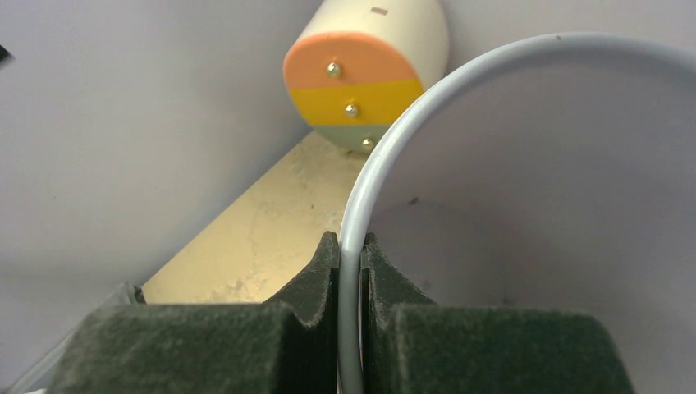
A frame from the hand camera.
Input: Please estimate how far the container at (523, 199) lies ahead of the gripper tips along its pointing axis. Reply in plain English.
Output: Ignoring sideways offset, the container at (523, 199) is ahead of the fingertips along the approach axis by 45 mm.
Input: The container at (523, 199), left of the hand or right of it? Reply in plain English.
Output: Relative to the end effector, the container at (523, 199) falls on the right.
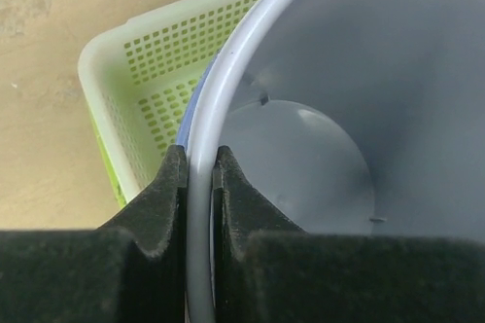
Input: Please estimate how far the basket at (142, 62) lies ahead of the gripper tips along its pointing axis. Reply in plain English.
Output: Ignoring sideways offset, the basket is ahead of the fingertips along the approach axis by 229 mm.
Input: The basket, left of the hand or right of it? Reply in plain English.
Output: Relative to the end effector, the basket falls on the left.
